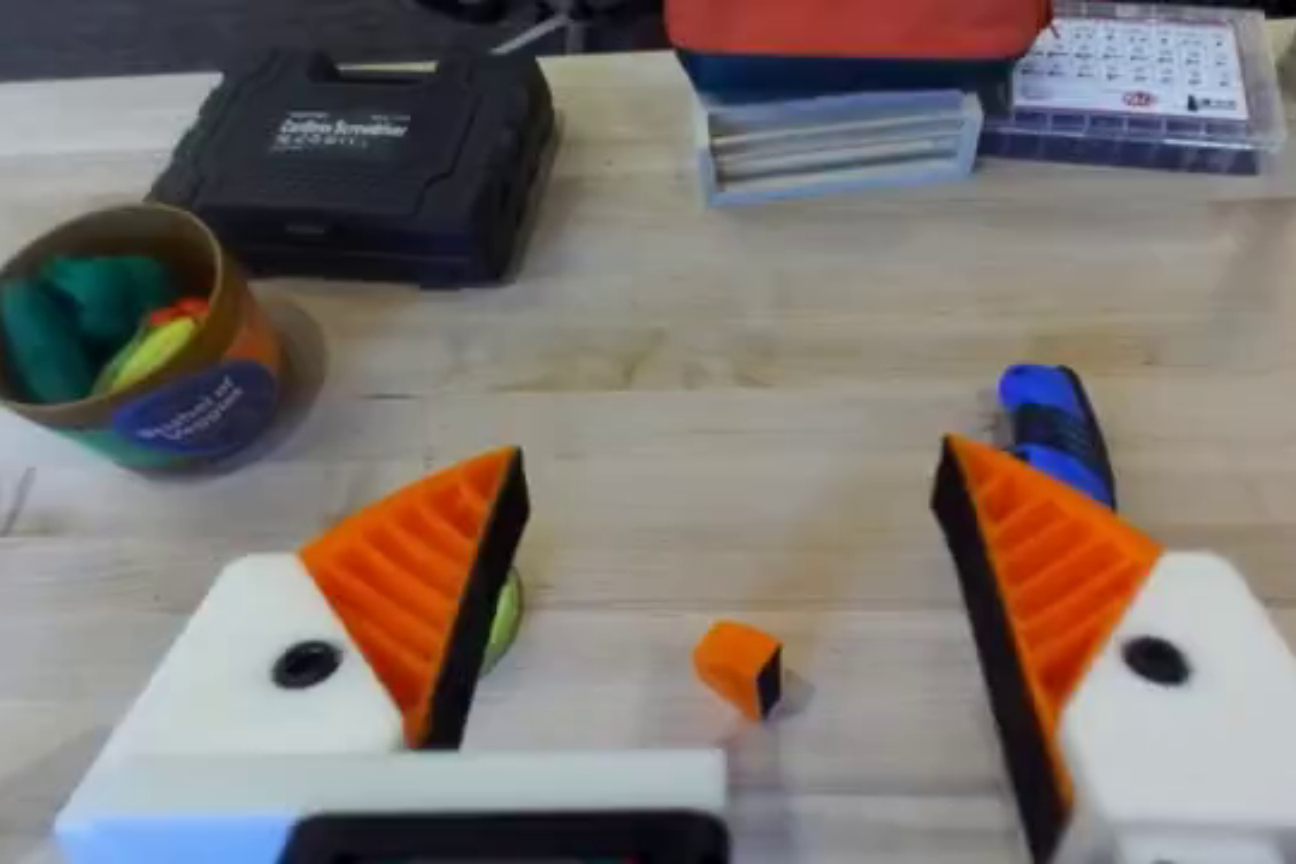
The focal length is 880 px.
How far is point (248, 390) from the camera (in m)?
0.501
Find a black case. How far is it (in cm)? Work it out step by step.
Position in the image: (368, 150)
Opposite edges: (167, 166), (546, 171)
Span in pixels = sqrt((546 - 167)^2 + (171 - 166)^2) = 379 px
Actual span ≈ 24.1 cm
Distance from the camera = focal length * actual span / span in pixels = 880 * 24.1 / 379 = 56.0 cm
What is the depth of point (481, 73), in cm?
59.6
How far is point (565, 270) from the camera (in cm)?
58.3
